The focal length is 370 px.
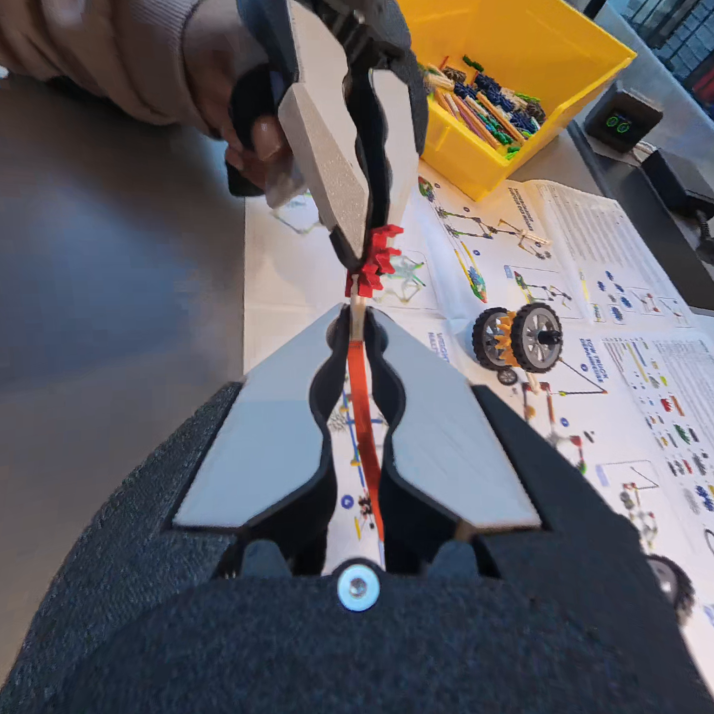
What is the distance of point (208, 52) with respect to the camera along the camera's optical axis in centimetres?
19.3

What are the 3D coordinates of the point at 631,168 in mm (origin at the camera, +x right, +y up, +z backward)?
(391, 271, -517)

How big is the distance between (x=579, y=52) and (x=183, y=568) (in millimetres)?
641

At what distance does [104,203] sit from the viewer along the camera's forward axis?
23.5 cm

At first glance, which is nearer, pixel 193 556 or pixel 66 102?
pixel 193 556

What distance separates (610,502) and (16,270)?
1.230ft

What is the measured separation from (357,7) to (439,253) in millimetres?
178

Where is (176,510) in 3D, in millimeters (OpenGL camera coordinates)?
(-31, -26, -67)

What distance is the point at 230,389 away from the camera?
3.70 inches

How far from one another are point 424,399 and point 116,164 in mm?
278

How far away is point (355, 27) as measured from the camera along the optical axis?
0.156 metres

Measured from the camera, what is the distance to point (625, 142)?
1.712 feet

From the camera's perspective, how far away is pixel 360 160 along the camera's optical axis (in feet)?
0.452

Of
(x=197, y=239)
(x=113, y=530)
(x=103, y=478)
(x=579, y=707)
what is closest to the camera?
(x=579, y=707)

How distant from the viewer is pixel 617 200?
0.452 metres

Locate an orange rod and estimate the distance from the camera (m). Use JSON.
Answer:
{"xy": [363, 410], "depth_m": 0.132}

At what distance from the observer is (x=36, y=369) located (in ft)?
0.599

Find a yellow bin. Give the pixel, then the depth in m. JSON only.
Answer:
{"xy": [496, 43], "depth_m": 0.476}

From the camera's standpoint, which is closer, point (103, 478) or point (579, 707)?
point (579, 707)
